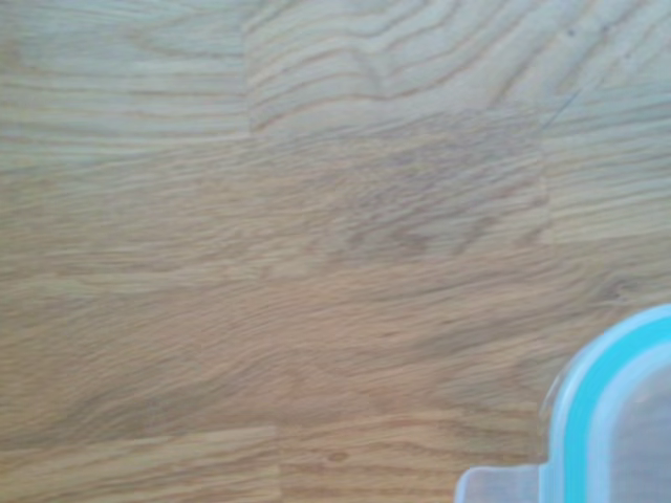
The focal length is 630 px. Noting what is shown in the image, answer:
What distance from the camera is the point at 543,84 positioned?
0.721 feet

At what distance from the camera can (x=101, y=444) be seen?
0.216 m

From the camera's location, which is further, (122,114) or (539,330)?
(122,114)

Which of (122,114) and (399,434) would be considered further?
(122,114)

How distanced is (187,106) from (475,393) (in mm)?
144

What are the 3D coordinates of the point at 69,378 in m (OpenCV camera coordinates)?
(-0.096, 0.043, 0.220)

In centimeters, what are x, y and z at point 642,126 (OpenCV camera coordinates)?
(10.1, -4.4, 21.5)

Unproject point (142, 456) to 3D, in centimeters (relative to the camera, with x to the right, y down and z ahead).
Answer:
(-6.9, 6.8, 21.5)

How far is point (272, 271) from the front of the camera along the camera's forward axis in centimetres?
21.9

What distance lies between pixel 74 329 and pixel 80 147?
0.066 m

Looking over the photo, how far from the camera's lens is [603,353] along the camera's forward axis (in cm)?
20.6

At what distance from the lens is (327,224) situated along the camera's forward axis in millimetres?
220

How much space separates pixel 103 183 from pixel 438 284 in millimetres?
126

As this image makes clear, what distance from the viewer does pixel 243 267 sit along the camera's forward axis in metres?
0.220

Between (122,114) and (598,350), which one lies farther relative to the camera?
(122,114)

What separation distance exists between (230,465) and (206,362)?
35mm

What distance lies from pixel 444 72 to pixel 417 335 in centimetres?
9.3

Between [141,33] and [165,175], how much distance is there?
0.055 meters

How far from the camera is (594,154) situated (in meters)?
0.215

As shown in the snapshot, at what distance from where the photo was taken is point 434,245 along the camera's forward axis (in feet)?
0.708

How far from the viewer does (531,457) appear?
0.204 meters
